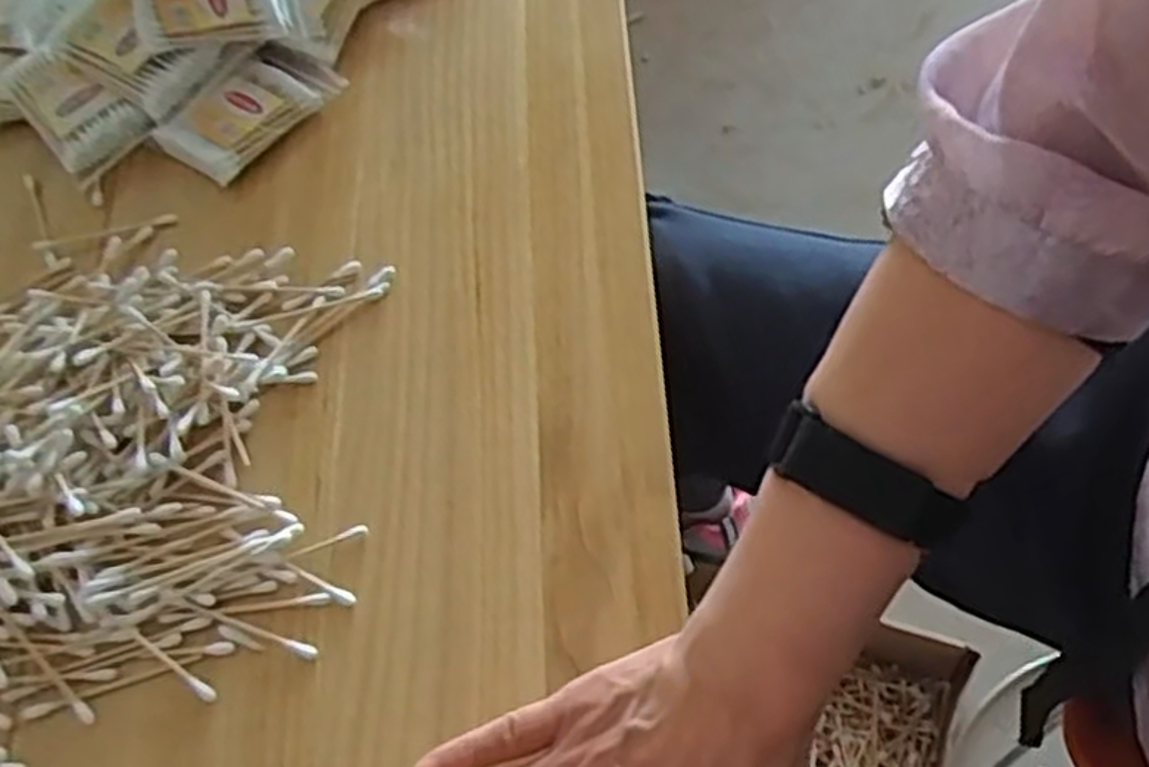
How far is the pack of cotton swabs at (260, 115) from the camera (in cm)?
57.8
